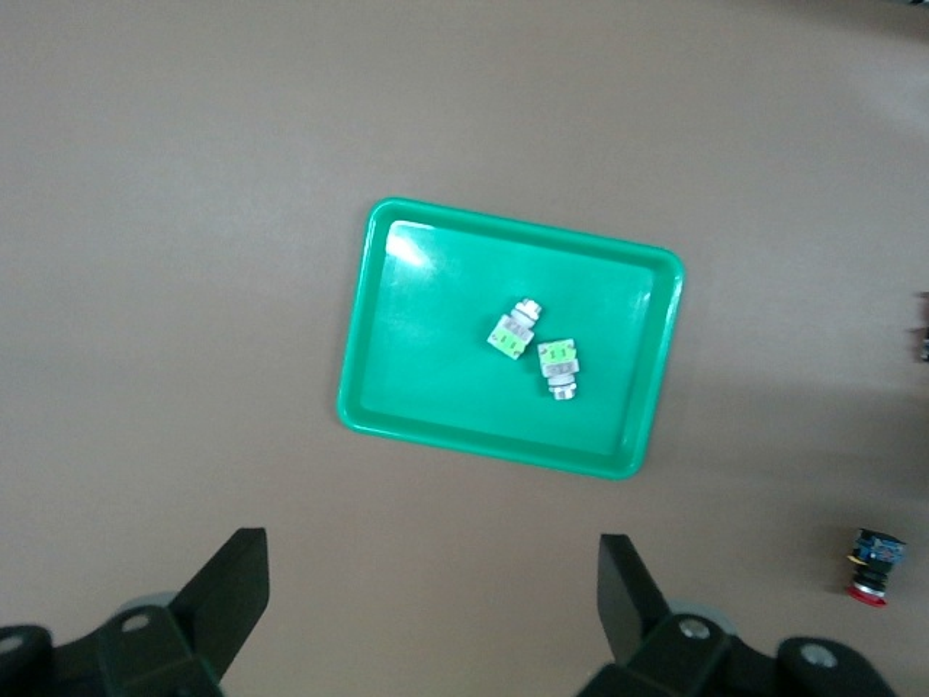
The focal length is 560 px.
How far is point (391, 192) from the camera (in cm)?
60.4
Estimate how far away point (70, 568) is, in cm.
65.1
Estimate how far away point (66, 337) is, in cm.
62.1
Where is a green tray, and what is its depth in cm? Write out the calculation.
Location: (443, 269)
Opposite edges: (354, 310), (662, 368)
Size in pixels = sqrt((662 - 354)^2 + (368 - 310)^2) = 313 px
True size ≈ 33.6 cm
Depth = focal length * true size / size in pixels = 560 * 33.6 / 313 = 60.1 cm
